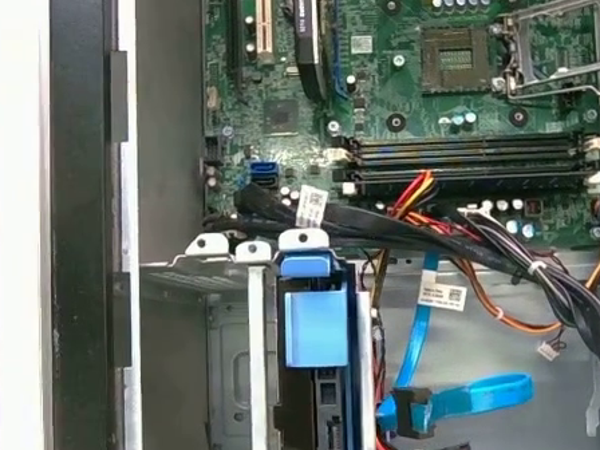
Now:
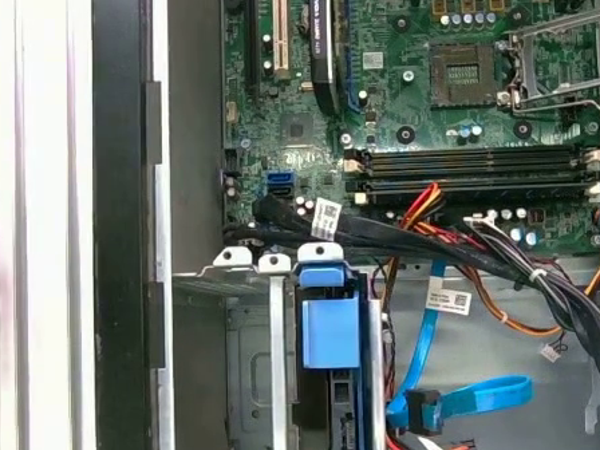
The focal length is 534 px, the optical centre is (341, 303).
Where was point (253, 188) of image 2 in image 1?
[236, 178]
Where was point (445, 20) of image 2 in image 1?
[437, 2]
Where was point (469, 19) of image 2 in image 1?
[462, 1]
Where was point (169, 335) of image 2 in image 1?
[136, 331]
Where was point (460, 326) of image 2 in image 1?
[453, 322]
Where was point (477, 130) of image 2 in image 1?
[471, 117]
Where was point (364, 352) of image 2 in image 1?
[353, 349]
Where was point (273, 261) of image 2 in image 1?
[252, 250]
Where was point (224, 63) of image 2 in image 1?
[204, 47]
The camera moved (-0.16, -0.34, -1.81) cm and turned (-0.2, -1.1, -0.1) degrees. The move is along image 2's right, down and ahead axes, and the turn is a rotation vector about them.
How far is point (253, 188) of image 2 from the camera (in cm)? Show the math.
Same point in image 1: (236, 178)
Lens distortion: small
Without the rotation = (236, 178) rotated by (0.2, 1.1, 0.1) degrees = (247, 176)
Shift in y = 176 - 188 = -12 px
Pixels from centre = 176 - 303 = -127 px
Depth = (focal length * move down - pixels from centre * move ahead) / shift = (534 * (-0.34) - (-127) * (-1.81)) / (-12) = (-181.56 - 229.87) / (-12) = -411.43 / (-12) = 34.3 cm
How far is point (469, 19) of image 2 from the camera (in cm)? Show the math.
Same point in image 1: (462, 1)
Lens distortion: small
Without the rotation = (462, 1) rotated by (0.2, 1.1, 0.1) degrees = (474, -3)
Shift in y = -3 - 19 = -22 px
Pixels from centre = -3 - 303 = -306 px
Depth = (focal length * move down - pixels from centre * move ahead) / shift = (534 * (-0.34) - (-306) * (-1.81)) / (-22) = (-181.56 - 553.86) / (-22) = -735.42 / (-22) = 33.4 cm
